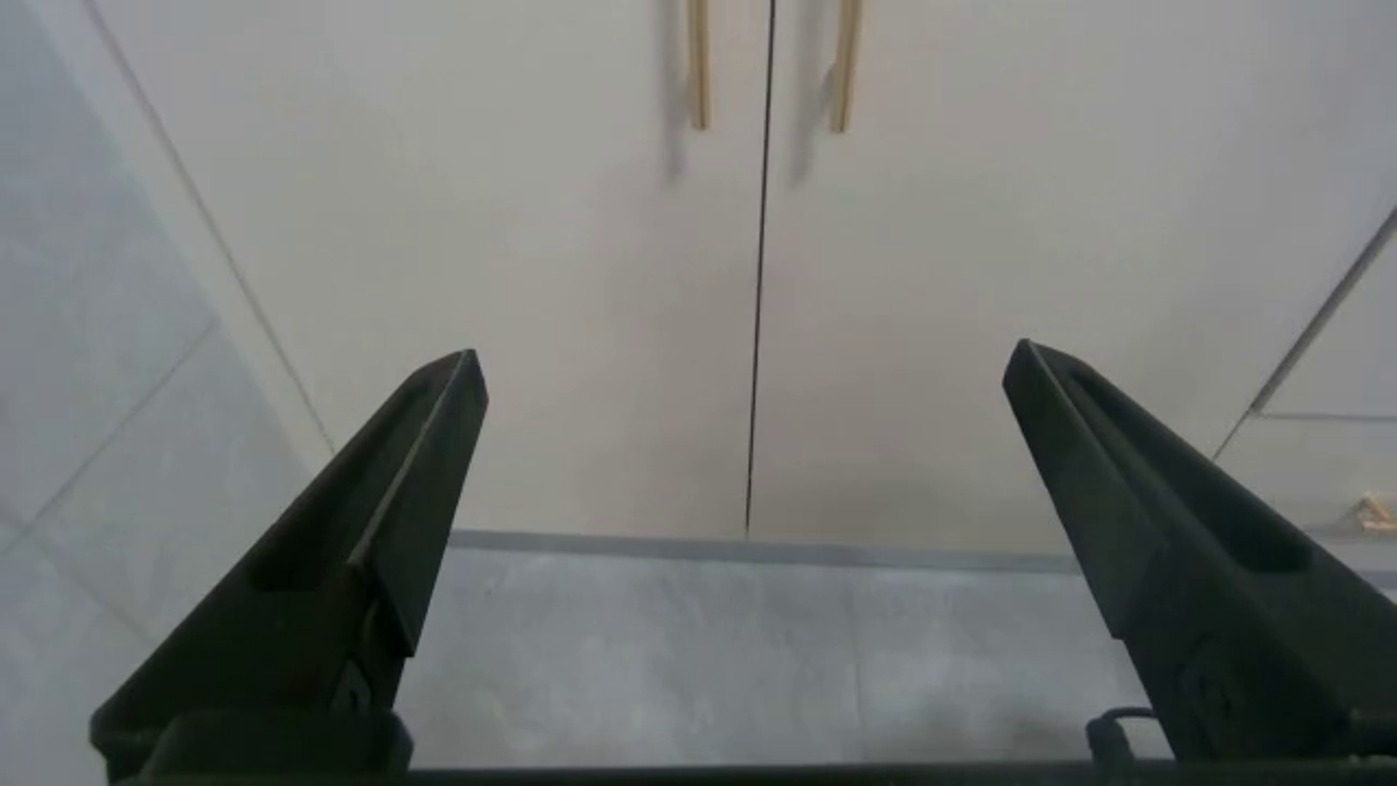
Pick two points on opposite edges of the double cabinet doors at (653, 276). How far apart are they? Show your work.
Real size ≈ 75.5 cm
Endpoints: (243, 276), (1339, 276)
Size in pixels = 1339 - 243 = 1096 px
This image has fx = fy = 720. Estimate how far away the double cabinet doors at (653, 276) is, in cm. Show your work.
Distance from the camera = focal length · real size / size in pixels = 720 · 75.5 / 1096 = 49.6 cm
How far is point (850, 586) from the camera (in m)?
0.789
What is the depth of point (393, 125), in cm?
42.5
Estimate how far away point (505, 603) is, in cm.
77.4
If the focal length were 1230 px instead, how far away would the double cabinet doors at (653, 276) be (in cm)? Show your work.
Distance from the camera = focal length · real size / size in pixels = 1230 · 75.5 / 1096 = 84.7 cm
